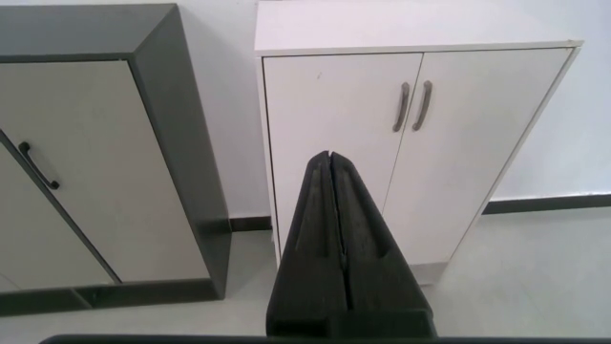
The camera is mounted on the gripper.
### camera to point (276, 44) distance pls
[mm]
Looks like 472 millimetres.

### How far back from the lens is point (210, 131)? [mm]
Roughly 888 millimetres.

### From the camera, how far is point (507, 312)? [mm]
I'd say 982 millimetres.

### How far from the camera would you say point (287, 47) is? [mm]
Roughly 465 millimetres from the viewpoint.

